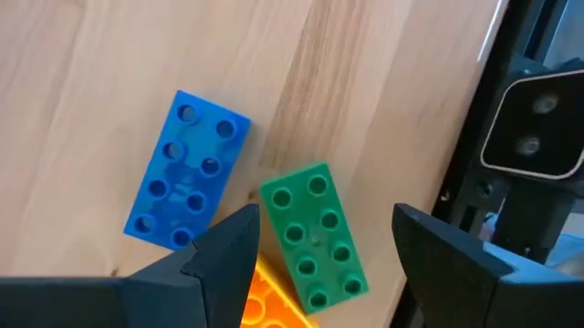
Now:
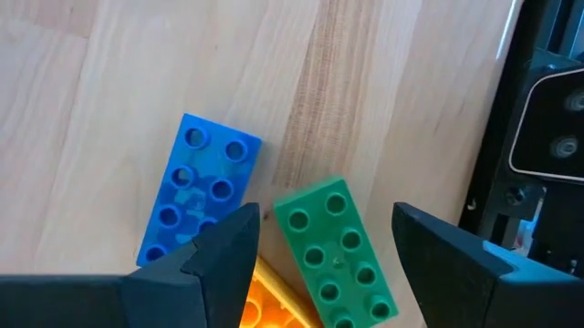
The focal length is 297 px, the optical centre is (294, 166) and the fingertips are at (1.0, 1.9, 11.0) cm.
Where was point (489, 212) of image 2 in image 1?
[460, 203]
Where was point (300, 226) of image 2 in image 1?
[283, 204]
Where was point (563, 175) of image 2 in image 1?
[526, 171]
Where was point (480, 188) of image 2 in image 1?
[453, 180]
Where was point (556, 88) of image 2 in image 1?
[526, 92]
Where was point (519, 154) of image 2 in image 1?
[490, 150]
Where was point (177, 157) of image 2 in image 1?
[169, 131]
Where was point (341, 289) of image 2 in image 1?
[318, 265]
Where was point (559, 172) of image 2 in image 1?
[523, 168]
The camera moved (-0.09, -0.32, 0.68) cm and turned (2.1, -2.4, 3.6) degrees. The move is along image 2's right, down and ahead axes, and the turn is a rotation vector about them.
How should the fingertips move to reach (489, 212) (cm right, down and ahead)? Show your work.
Match in image 1: (460, 203)
Lens distortion: small
With the camera's turn undone = (460, 203) rotated by (-2.1, 2.4, -3.6) degrees = (480, 204)
Parallax in x = 480 − 489 = -9 px, too small to triangulate
Depth ≈ 14.2 cm
Right of the camera = (x − centre x) × depth / focal length = (489 − 294) × 14.2 / 297 = 9.3 cm
Down from the camera = (y − centre y) × depth / focal length = (212 − 166) × 14.2 / 297 = 2.2 cm
From the fingertips = (right, down, depth) − fingertips = (9.3, 2.2, 14.2) − (1.0, 1.9, 11.0) = (8.3, 0.3, 3.2) cm
Between the fingers? no
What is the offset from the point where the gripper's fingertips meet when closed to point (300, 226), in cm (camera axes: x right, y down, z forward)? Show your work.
Match in image 1: (283, 204)
Lens distortion: small
With the camera's turn undone = (283, 204) rotated by (-2.1, 2.4, -3.6) degrees = (298, 215)
Parallax in y = 215 − 226 = -11 px
Pixels from centre = 215 − 166 = 49 px
Depth = (focal length × move down − pixels from centre × move ahead) / parallax = (297 × (-0.32) − 49 × 0.68) / (-11) = (-95.04 − 33.32) / (-11) = -128.36 / (-11) = 11.7 cm
Right of the camera = (x − centre x) × depth / focal length = (300 − 294) × 11.7 / 297 = 0.2 cm
Down from the camera = (y − centre y) × depth / focal length = (226 − 166) × 11.7 / 297 = 2.4 cm
From the fingertips = (right, down, depth) − fingertips = (0.2, 2.4, 11.7) − (1.0, 1.9, 11.0) = (-0.8, 0.5, 0.7) cm
Between the fingers? yes
